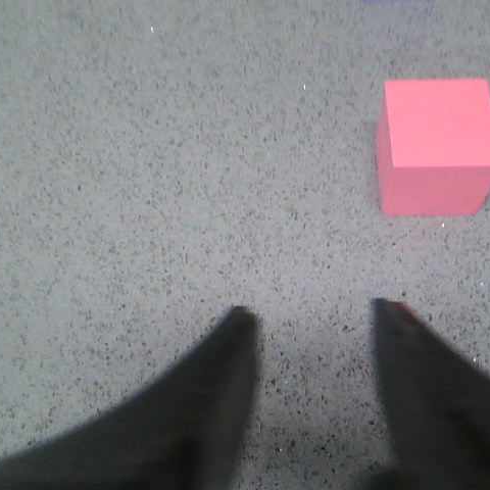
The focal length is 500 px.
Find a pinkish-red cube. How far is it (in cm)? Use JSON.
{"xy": [439, 145], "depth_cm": 27.4}
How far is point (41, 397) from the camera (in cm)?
27.9
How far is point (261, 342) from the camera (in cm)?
28.9
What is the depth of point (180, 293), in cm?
30.3
